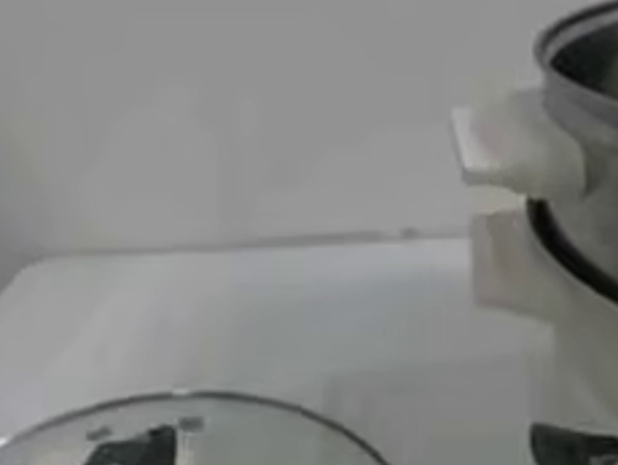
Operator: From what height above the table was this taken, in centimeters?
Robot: 31.5 centimeters
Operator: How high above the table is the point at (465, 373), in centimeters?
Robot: 0.0 centimeters
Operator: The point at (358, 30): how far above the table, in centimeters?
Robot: 17.0 centimeters
